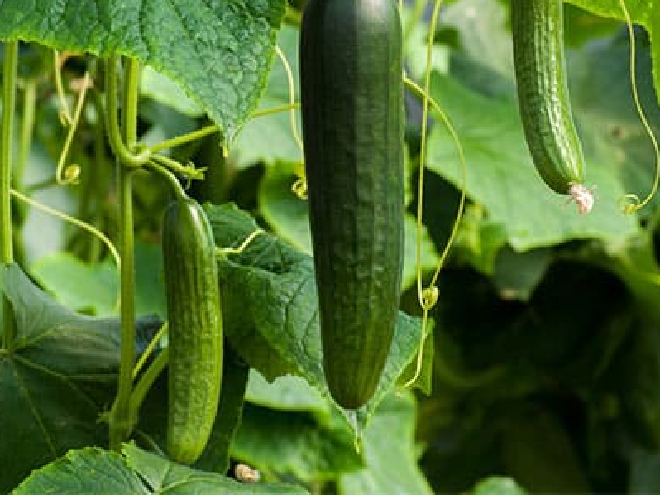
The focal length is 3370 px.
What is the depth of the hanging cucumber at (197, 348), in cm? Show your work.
Edge pixels: (189, 198), (195, 461)
Actual size: about 13.6 cm
Apparent size = sqrt((195 - 189)^2 + (461 - 198)^2) = 263 px
Distance from the camera = focal length * actual size / apparent size = 3370 * 13.6 / 263 = 174.3 cm
